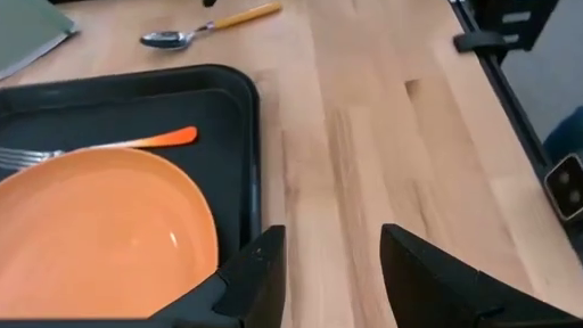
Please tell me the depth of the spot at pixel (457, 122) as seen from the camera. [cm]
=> 36 cm
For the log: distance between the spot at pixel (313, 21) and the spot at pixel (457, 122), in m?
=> 0.23 m
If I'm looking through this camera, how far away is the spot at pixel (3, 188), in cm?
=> 34 cm
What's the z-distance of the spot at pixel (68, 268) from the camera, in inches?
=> 12 in
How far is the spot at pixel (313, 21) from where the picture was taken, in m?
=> 0.48 m
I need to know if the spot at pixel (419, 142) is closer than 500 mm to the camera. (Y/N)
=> Y
